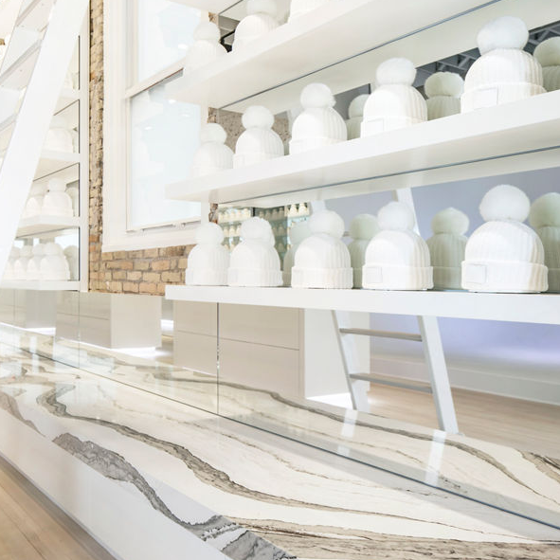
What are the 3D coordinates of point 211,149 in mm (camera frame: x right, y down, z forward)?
(-216, -415, 2140)

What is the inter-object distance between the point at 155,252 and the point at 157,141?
67cm

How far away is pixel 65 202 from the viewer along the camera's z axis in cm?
449

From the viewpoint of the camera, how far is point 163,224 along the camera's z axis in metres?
3.70

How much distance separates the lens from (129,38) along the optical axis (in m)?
4.12

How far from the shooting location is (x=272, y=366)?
2054mm

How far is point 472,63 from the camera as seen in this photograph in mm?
1480

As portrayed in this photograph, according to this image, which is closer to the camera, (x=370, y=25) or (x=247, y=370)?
(x=370, y=25)

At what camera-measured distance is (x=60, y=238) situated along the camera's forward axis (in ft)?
15.3

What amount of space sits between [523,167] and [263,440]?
1.07 m

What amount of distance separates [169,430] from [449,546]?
1.11 m

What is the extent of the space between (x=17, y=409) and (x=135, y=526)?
1.08 meters

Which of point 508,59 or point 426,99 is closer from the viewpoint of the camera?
point 508,59

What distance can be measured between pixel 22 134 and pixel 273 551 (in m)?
1.21

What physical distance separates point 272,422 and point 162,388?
771mm

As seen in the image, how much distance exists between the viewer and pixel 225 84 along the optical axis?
7.06ft

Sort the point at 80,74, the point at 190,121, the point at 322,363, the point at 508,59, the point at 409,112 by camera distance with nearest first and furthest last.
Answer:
the point at 508,59 < the point at 409,112 < the point at 322,363 < the point at 190,121 < the point at 80,74

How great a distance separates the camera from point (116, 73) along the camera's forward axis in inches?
162

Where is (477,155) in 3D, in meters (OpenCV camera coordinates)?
(0.42, -0.27, 1.47)

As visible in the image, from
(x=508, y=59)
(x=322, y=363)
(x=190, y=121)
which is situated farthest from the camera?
(x=190, y=121)

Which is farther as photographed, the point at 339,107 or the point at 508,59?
the point at 339,107

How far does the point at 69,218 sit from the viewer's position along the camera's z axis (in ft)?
14.5

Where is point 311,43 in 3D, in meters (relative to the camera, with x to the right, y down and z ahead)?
(0.08, -0.64, 1.81)
